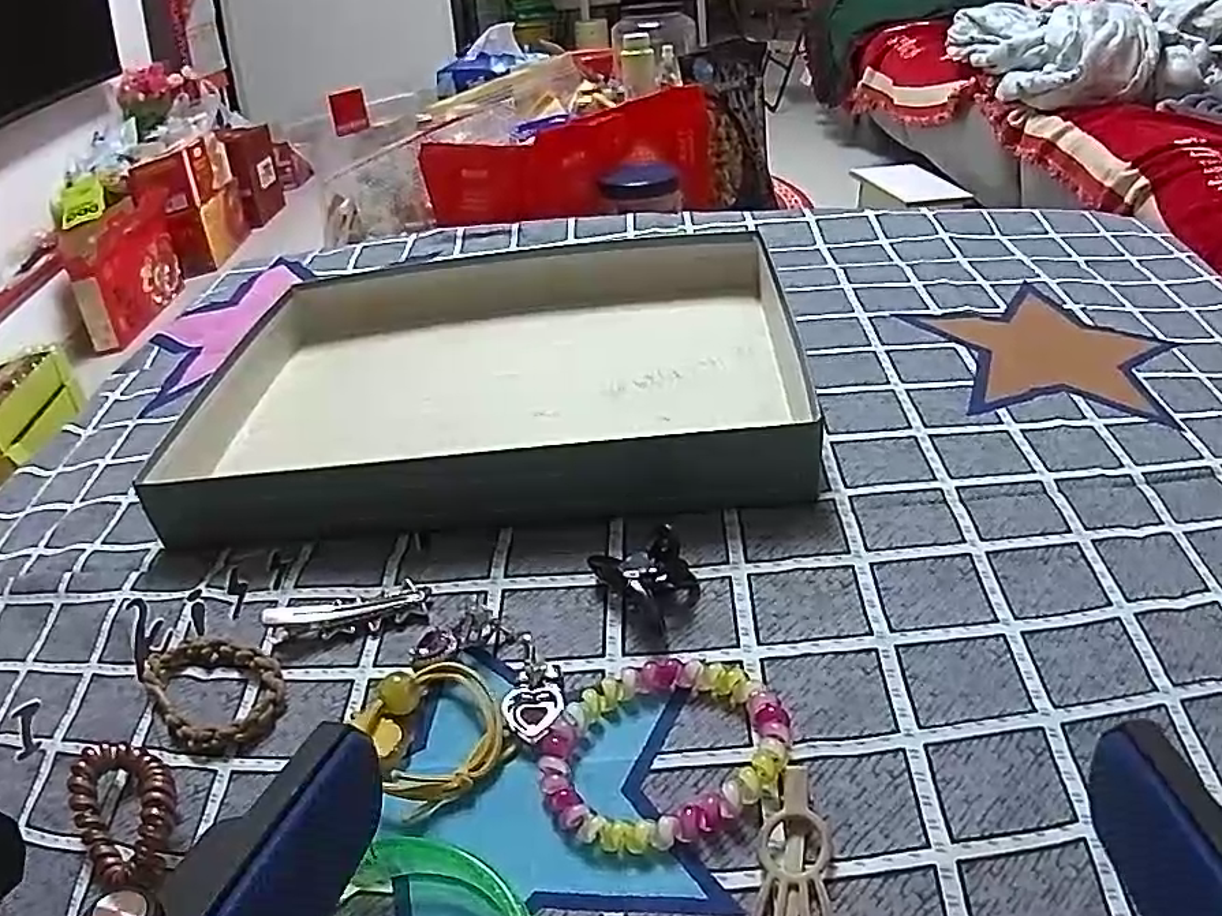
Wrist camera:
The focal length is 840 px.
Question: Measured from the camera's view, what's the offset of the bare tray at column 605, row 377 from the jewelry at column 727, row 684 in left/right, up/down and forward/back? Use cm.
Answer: Left 6 centimeters, then up 11 centimeters, then forward 15 centimeters

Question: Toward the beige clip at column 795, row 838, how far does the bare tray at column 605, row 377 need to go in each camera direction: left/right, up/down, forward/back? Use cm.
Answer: Right 8 centimeters, then down 15 centimeters, then back 19 centimeters

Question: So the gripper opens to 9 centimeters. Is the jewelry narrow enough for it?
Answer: Yes

